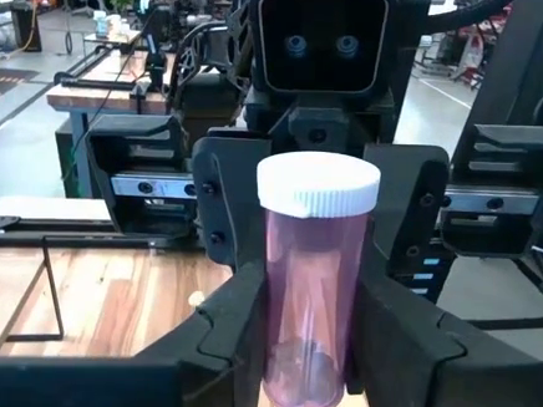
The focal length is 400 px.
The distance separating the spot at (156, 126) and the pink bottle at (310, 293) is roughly 10.7 cm.
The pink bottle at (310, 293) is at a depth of 9.1 cm.
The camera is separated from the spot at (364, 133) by 16.8 cm.
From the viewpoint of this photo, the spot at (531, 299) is 202.2 cm away.
